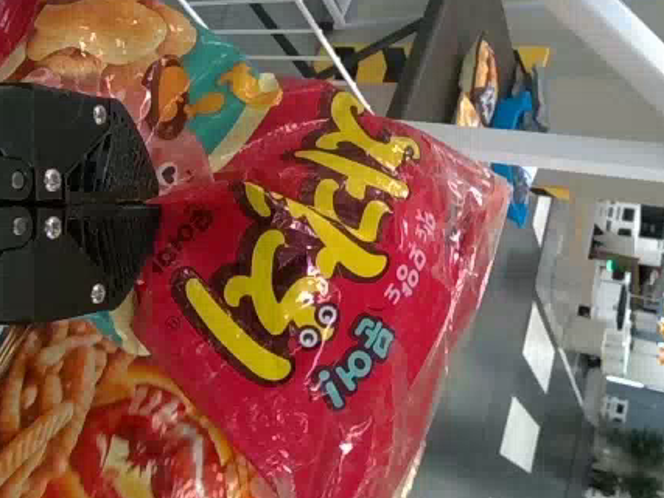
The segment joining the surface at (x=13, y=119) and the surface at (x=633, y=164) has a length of 28.1cm.
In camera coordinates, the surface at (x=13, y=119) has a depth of 12.2cm.
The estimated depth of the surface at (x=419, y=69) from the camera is 109.5cm.
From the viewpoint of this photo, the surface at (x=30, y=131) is 12.6cm away.
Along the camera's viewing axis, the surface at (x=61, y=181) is 13.7cm out.
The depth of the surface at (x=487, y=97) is 126.7cm.
